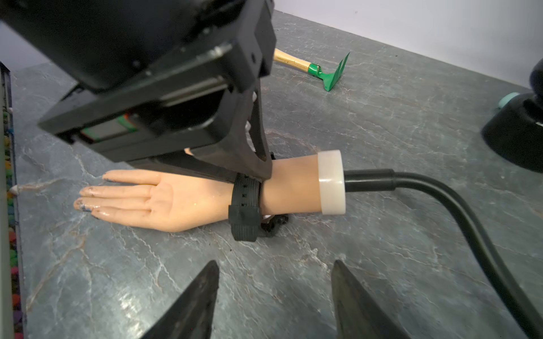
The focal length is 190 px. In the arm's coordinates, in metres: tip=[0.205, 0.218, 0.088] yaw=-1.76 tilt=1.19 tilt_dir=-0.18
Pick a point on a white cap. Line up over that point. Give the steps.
White cap: at (331, 165)
Spot straight below the gripper: (274, 301)
Error right in the image ≈ 0.042 m
Error up in the image ≈ 0.067 m
Image right, in the arm's axes = (cos(yaw), sin(yaw)) = (cos(-1.76), sin(-1.76)) = (-0.188, -0.982)
Image up, in the arm's axes = (-sin(yaw), cos(yaw)) = (0.982, -0.188)
Move = error right * image right + error up * image up = 0.042 * (-0.188, -0.982) + 0.067 * (0.982, -0.188) = (0.058, -0.054) m
Target = tip + move = (0.205, 0.218) + (0.058, -0.054) = (0.263, 0.164) m
Distance to move = sqrt(0.058^2 + (-0.054)^2) = 0.079 m
Lined up before the move (within 0.02 m)? 0.079 >= 0.02, so no
